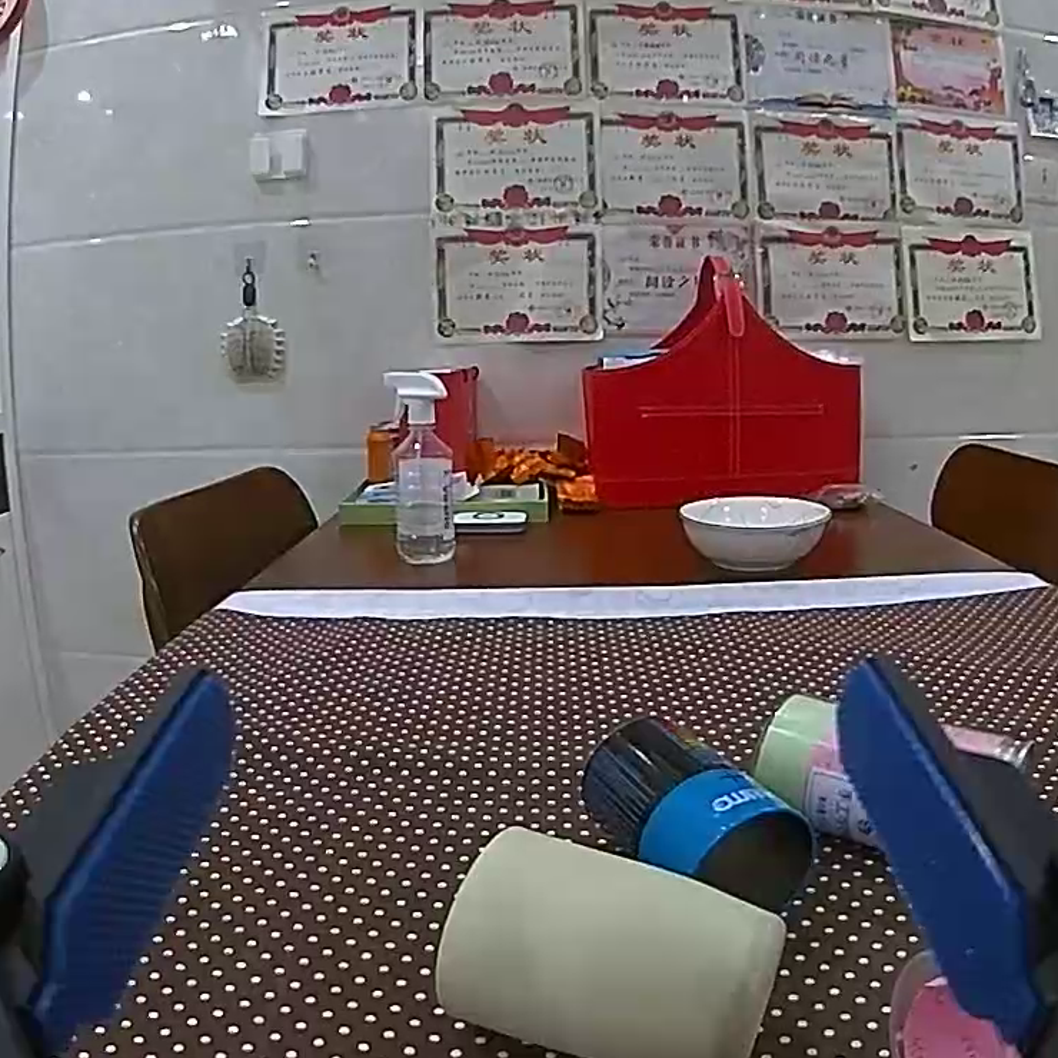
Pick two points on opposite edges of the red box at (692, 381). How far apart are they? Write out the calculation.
Actual size: about 42.8 cm
Edge pixels: (583, 390), (860, 369)
Size in the image = sqrt((860 - 583)^2 + (390 - 369)^2) = 278 px
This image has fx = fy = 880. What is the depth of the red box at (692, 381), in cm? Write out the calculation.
Depth = focal length * actual size / size in the image = 880 * 42.8 / 278 = 135.5 cm
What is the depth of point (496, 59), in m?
1.431
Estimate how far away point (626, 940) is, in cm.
25.2
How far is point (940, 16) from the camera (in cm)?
140.1
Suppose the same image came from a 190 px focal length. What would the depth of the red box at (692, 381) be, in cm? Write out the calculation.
Depth = focal length * actual size / size in the image = 190 * 42.8 / 278 = 29.3 cm
